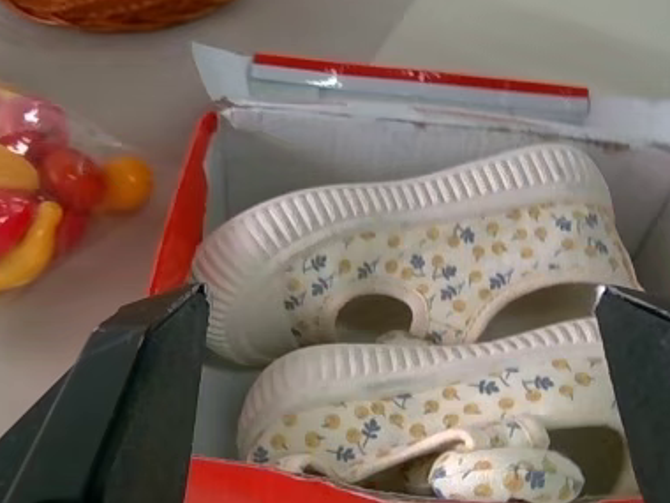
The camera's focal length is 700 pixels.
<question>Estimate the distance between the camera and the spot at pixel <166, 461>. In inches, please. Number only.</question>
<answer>3.0</answer>
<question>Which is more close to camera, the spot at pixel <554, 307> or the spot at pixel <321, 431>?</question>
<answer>spot at pixel <321, 431></answer>
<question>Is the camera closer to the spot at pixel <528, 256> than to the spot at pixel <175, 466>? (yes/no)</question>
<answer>no</answer>
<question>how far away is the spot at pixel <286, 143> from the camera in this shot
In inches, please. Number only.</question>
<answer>9.6</answer>
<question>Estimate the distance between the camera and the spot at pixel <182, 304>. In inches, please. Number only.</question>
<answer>3.6</answer>
